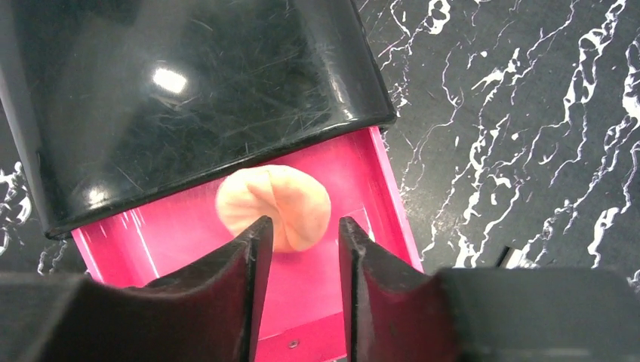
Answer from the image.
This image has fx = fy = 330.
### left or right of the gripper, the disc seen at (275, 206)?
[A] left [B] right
A

